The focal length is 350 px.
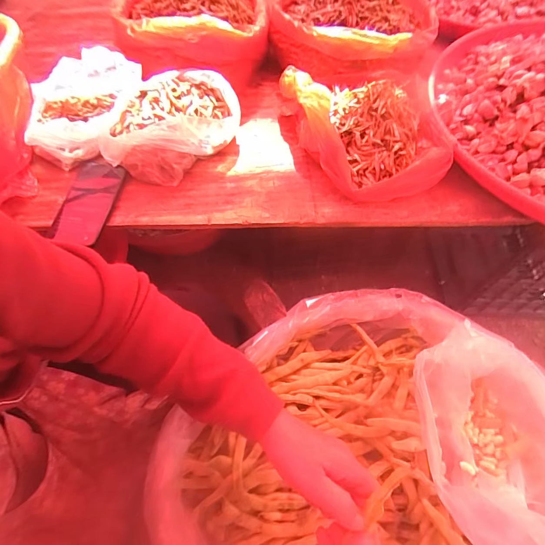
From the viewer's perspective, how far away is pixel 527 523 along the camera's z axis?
0.329 metres

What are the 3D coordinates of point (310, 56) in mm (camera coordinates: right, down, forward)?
(74, -418, 674)

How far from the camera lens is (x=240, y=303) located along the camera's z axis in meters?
1.096

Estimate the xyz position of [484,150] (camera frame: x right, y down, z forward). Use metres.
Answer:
(0.358, -0.206, 0.587)

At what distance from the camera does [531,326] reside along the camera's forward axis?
971 mm

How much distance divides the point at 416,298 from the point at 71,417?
0.514 meters

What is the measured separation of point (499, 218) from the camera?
0.569 m

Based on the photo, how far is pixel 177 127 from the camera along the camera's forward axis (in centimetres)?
58.2

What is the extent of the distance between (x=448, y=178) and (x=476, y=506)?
458 mm

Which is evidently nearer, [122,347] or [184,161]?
[122,347]

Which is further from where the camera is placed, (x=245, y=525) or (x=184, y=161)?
(x=184, y=161)

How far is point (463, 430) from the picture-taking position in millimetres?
421

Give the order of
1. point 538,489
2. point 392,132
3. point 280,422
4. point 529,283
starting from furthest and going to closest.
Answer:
point 529,283 > point 392,132 > point 538,489 > point 280,422

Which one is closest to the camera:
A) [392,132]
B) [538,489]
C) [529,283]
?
[538,489]

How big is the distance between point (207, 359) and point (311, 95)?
473 millimetres

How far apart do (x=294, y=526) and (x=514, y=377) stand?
1.133 feet

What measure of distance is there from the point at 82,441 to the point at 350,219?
19.69 inches

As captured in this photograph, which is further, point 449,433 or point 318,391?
point 318,391

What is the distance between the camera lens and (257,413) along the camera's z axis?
13.36 inches

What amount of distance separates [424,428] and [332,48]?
650 mm

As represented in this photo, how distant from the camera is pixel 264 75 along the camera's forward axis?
0.751 metres

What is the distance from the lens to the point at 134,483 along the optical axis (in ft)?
1.859

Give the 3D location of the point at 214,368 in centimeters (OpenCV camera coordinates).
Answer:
(-5.9, 9.7, 35.2)
